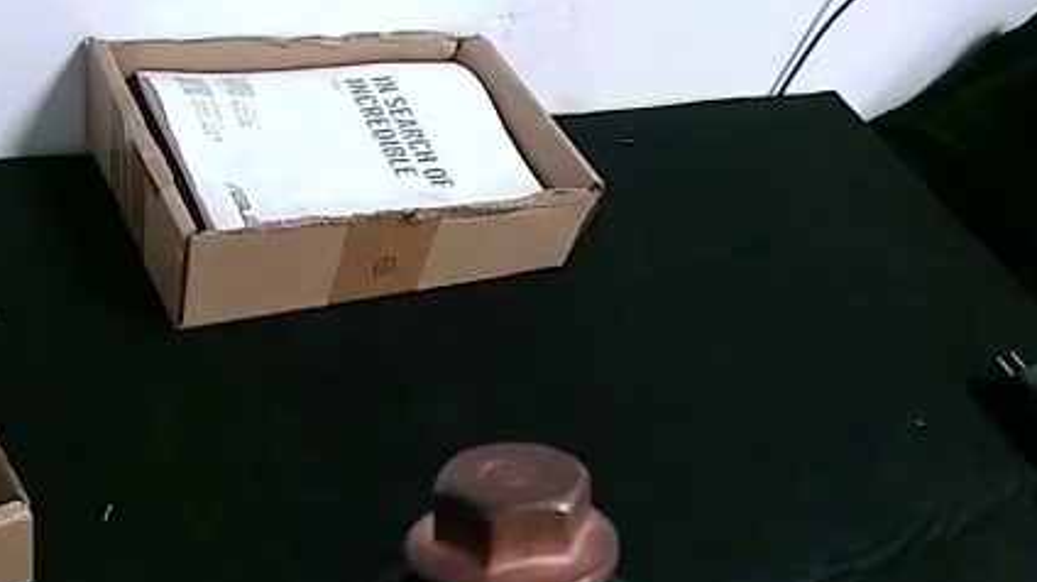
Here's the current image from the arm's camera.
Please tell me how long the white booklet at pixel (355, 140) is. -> Along its longest axis, the white booklet at pixel (355, 140) measures 0.134 m.
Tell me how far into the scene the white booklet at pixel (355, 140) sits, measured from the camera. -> Seen from the camera, the white booklet at pixel (355, 140) lies at a depth of 0.422 m.
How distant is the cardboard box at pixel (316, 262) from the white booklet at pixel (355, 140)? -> The real-world distance between the white booklet at pixel (355, 140) and the cardboard box at pixel (316, 262) is approximately 0.056 m.
